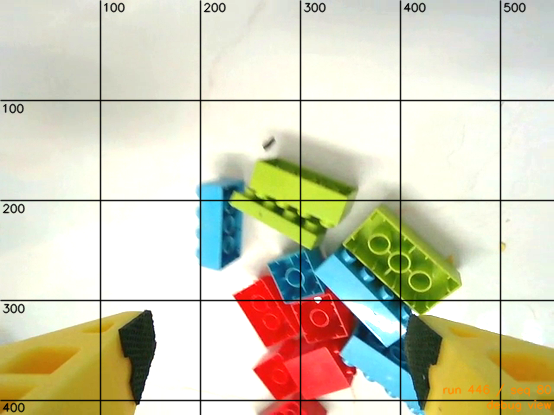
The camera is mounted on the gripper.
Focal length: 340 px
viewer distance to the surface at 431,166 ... 20 cm.
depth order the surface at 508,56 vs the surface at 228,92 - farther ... The surface at 228,92.
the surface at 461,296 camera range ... 21 cm.
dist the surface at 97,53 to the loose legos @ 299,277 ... 26 cm.
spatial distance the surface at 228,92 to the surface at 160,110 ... 7 cm.
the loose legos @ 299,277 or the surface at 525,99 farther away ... The loose legos @ 299,277.
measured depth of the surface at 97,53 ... 30 cm.
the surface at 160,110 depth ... 28 cm.
